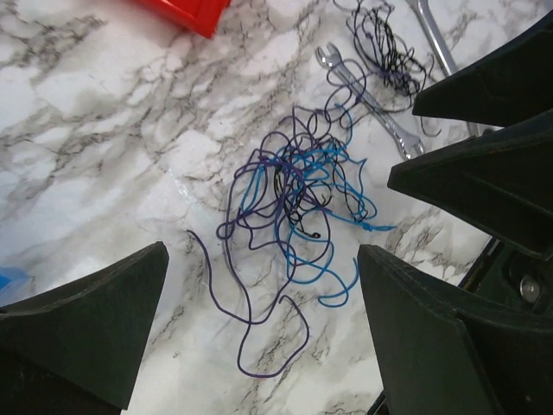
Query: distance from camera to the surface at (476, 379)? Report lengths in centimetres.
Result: 6.4 centimetres.
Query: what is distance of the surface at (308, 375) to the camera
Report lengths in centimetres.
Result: 26.9 centimetres.
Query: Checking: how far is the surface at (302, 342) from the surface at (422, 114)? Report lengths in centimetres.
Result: 19.7 centimetres.
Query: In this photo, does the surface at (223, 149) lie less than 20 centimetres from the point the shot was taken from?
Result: No.
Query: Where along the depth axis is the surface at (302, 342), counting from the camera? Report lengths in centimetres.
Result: 27.1 centimetres.
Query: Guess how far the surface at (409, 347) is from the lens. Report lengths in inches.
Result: 3.7 inches.
